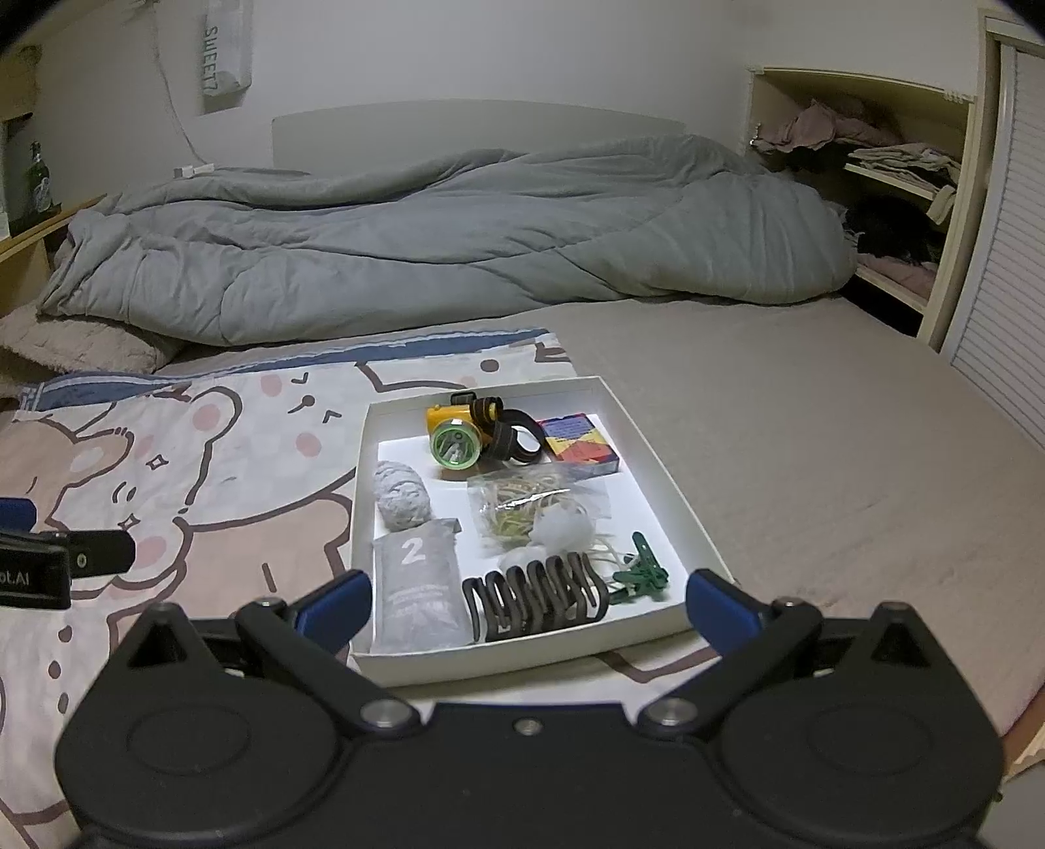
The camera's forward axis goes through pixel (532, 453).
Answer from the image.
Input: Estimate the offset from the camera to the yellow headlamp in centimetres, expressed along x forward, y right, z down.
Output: (46.4, -7.2, -1.6)
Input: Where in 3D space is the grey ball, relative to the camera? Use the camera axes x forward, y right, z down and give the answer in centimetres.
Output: (41.1, -11.3, 3.7)
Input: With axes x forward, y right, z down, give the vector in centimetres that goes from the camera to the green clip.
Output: (36.4, 8.4, 9.3)
